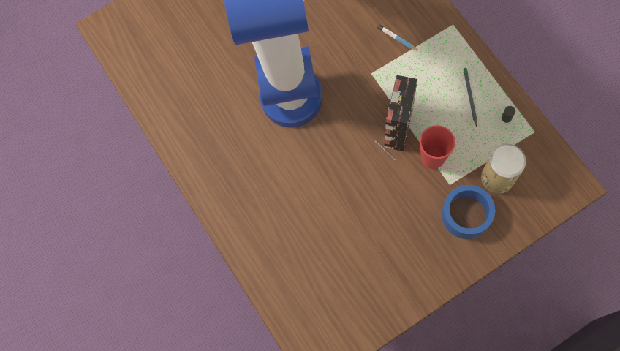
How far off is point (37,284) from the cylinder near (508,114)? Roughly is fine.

Around 143 cm, point to point.

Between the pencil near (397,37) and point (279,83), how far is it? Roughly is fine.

About 35 cm.

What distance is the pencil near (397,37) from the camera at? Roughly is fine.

About 164 cm from the camera.

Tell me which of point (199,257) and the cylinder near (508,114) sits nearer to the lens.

The cylinder near (508,114) is closer.

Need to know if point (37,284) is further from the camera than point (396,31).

Yep

